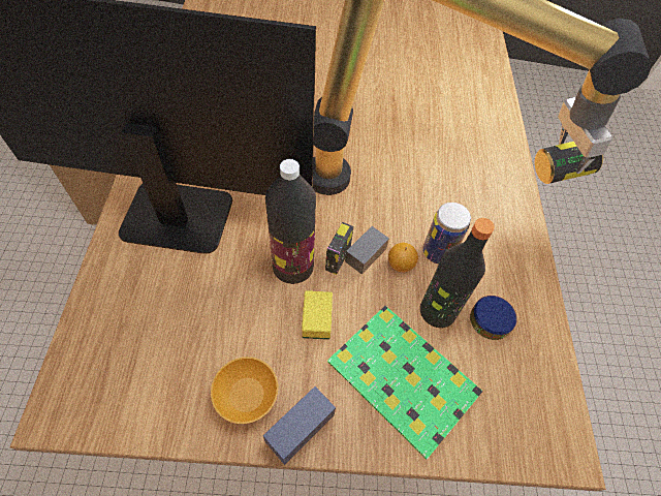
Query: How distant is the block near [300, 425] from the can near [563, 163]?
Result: They're about 71.2 cm apart.
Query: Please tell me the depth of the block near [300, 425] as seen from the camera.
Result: Close to 80.2 cm.
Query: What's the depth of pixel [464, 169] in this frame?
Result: Depth: 120.0 cm.
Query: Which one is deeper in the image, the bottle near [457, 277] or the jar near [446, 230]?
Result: Looks like the jar.
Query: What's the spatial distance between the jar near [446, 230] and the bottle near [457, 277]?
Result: I'd say 16.5 cm.
